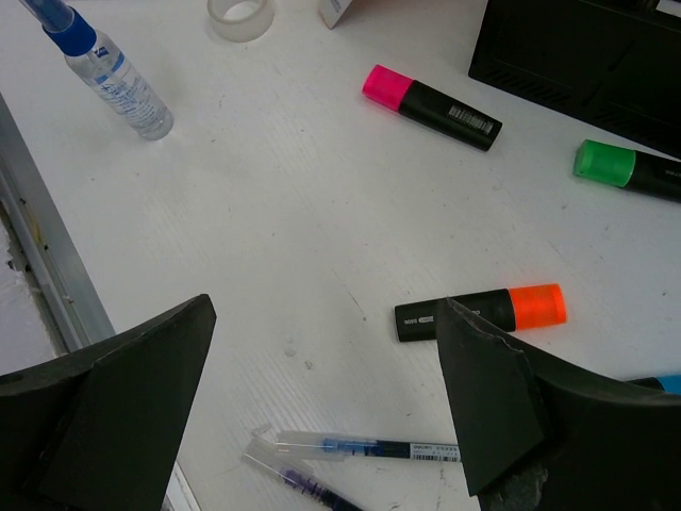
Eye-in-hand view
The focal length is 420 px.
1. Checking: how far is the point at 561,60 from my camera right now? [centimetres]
26.5 centimeters
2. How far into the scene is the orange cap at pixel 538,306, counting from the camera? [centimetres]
25.7 centimeters
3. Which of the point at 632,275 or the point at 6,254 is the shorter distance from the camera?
the point at 632,275
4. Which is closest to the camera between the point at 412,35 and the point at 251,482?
the point at 251,482
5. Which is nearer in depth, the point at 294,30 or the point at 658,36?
the point at 658,36
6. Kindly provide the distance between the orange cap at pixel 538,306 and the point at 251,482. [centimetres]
21.3 centimeters
